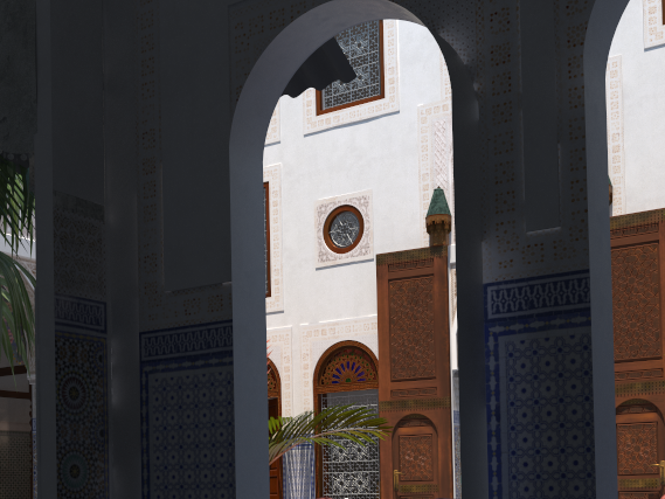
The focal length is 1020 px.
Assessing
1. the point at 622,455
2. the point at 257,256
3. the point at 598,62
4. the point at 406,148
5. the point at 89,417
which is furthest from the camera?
the point at 406,148

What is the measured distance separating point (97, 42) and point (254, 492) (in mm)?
1521

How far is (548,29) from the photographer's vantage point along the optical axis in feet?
8.30

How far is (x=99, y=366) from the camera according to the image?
122 inches

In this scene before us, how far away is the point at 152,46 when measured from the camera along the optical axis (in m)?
3.25

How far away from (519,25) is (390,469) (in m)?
5.46

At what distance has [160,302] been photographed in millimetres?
3058

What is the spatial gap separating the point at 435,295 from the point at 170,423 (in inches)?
194

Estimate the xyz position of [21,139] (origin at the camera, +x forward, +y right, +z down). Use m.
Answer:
(3.07, -0.89, -0.31)

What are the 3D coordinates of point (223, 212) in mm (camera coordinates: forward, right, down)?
(2975, -307, -100)

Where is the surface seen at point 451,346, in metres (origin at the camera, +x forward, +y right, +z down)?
(7.64, 0.89, 0.71)

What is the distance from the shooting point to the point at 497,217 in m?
2.51

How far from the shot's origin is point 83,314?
309 centimetres

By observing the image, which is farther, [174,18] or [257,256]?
[174,18]

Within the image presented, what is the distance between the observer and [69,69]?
3.22 meters

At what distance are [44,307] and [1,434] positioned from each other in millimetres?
7902

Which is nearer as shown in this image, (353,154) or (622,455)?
(622,455)

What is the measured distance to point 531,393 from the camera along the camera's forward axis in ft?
7.79

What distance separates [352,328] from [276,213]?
1.26 metres

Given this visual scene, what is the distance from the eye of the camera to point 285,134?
887 centimetres

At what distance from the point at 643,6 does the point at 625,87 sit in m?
0.53

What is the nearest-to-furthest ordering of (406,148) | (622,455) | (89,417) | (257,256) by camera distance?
1. (257,256)
2. (89,417)
3. (622,455)
4. (406,148)

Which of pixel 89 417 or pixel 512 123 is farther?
pixel 89 417
